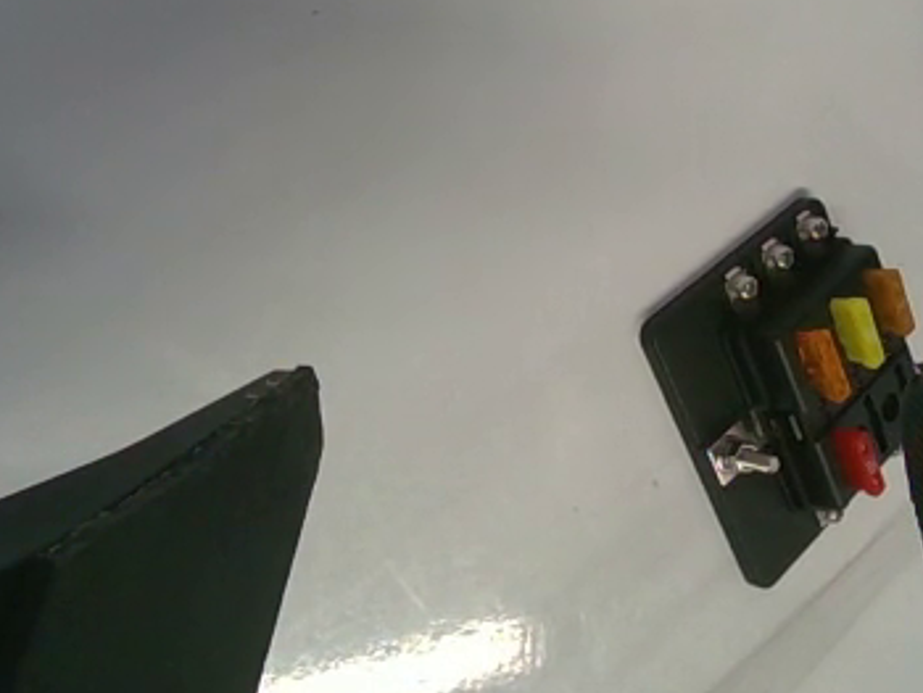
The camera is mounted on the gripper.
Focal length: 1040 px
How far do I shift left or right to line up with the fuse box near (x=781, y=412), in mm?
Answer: right 50
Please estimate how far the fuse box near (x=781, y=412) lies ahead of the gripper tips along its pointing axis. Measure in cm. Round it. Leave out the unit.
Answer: 6
